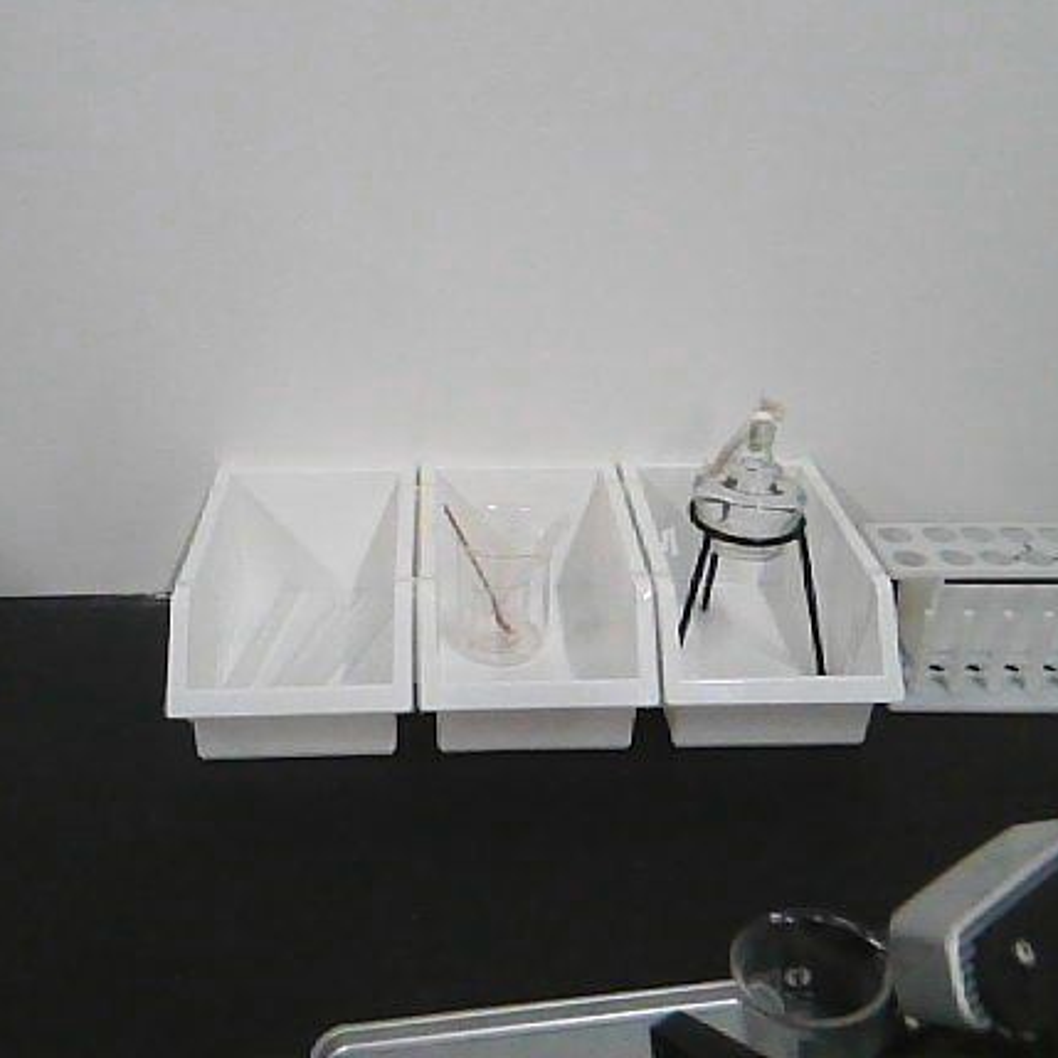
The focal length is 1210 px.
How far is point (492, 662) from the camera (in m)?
0.904
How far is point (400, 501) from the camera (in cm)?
93.9
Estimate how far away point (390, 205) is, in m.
0.874
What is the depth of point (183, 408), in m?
0.925
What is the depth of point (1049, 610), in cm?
89.3
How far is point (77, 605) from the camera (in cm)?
98.8
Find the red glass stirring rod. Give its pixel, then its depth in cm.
(501, 620), 92.8 cm
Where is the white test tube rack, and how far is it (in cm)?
(992, 615), 89.5 cm
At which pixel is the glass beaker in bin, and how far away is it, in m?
(504, 556), 0.969 m
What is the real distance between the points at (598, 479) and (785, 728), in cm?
24.5
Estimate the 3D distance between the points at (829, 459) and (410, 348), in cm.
34.3
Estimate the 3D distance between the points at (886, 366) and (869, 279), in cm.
7.2
